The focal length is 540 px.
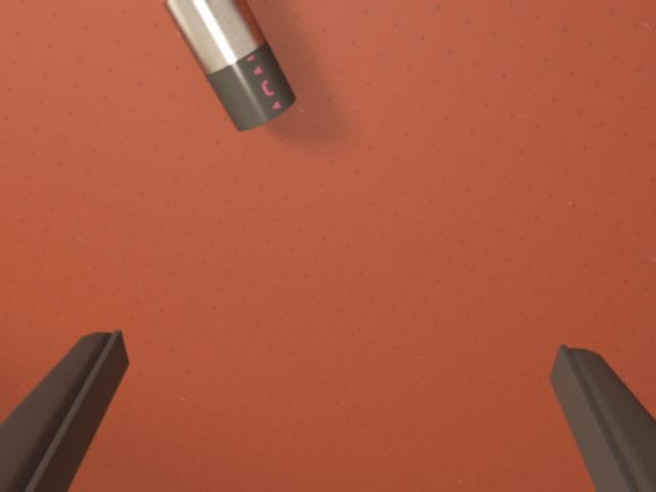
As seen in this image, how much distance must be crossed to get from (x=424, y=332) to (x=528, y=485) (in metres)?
0.143

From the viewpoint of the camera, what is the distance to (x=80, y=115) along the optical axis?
8.76 inches

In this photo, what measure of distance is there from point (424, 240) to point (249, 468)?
18.7cm

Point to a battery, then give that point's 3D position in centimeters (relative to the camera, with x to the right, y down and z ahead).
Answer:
[234,58], at (-3.2, -6.4, 18.6)

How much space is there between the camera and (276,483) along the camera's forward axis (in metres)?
0.341

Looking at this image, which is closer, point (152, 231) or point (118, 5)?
point (118, 5)

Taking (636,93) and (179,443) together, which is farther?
(179,443)

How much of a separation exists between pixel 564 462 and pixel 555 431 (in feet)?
0.098

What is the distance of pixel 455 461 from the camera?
0.329 m

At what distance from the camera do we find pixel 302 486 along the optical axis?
34.2cm

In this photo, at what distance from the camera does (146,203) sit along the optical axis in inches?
9.55

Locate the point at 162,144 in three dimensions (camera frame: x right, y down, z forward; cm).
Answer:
(-7.0, -4.3, 22.8)

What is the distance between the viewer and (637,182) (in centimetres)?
23.5

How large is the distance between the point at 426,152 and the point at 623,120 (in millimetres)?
80

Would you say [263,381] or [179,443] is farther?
[179,443]

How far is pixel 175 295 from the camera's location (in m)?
0.268

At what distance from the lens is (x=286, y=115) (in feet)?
0.727

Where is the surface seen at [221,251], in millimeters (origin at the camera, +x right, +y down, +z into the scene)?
(-50, 3, 255)
